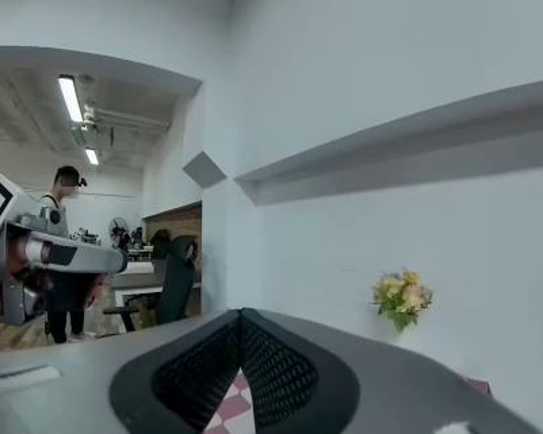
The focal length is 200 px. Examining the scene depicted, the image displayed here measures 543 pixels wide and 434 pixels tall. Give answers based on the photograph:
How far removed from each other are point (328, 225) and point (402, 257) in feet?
1.024

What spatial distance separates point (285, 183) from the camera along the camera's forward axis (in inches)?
40.73

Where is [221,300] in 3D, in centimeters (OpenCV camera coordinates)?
(-28.3, 49.2, 111.8)

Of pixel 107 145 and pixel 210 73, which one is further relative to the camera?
pixel 107 145

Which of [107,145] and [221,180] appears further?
[107,145]

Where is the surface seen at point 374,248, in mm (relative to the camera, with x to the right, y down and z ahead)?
(360, 109, 685)

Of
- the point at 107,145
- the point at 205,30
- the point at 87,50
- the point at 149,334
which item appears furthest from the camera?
the point at 107,145

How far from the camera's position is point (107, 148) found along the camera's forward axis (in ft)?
11.267

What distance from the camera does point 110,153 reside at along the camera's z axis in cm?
420.6

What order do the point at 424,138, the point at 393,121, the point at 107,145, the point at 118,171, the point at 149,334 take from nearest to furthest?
the point at 149,334, the point at 393,121, the point at 424,138, the point at 107,145, the point at 118,171

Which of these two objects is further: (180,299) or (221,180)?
(221,180)

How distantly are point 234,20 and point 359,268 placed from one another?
1915 mm

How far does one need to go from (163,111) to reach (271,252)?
10.987ft

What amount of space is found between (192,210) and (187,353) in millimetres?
2398

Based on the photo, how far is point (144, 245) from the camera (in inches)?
137.80

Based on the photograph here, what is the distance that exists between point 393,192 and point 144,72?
1.464 metres

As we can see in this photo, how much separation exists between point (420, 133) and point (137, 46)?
58.62 inches

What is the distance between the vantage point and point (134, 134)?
347.6cm

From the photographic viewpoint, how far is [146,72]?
0.955 m

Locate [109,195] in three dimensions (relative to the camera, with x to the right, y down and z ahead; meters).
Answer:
(-4.643, -0.608, 4.786)

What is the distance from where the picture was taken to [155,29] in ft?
2.933

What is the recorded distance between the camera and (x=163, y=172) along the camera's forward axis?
3.029m

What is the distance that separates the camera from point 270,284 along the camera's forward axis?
1098 mm
